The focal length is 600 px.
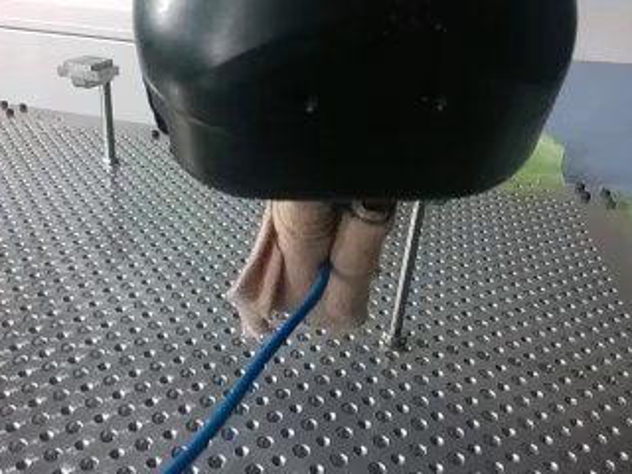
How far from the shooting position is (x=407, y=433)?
1.093ft

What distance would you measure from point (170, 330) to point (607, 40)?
1.13 metres

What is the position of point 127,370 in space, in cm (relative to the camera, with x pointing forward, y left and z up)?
(35.8, 11.4, -8.1)

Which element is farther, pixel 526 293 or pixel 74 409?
pixel 526 293

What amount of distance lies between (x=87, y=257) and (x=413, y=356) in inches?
10.60

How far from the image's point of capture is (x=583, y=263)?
54.9cm

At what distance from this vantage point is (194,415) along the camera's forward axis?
1.079 feet

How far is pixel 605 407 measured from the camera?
37.3 cm

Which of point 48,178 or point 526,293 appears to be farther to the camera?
point 48,178

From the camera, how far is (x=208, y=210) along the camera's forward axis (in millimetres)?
583

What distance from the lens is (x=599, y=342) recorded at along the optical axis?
0.44m

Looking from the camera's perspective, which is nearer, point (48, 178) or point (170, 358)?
point (170, 358)

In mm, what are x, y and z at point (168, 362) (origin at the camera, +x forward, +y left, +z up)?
(368, 92, -78)

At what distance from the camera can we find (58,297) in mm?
421

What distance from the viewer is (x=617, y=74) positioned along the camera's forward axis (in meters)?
1.10

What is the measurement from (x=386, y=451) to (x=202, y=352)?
13.3 cm

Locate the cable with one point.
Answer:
(251, 374)

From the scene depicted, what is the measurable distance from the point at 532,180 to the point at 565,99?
0.34 meters
